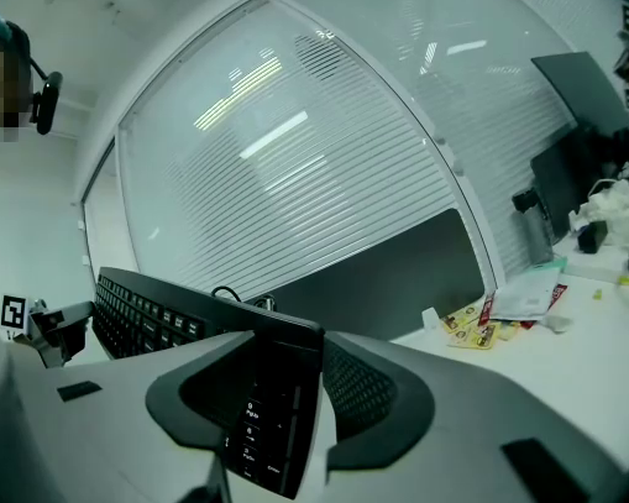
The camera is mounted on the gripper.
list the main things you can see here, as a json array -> ["keyboard", "gripper jaws", "glass partition", "desk", "monitors", "dark bottle", "snack packets", "black and white square marker"]
Find which of the spot at pixel (x=334, y=354) and the monitor @ (x=394, y=277) lies farther from the camera. -> monitor @ (x=394, y=277)
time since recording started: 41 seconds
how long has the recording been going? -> it's been going for 41 seconds.
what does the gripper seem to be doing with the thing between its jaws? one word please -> holding
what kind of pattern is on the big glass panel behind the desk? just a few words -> thin horizontal stripes
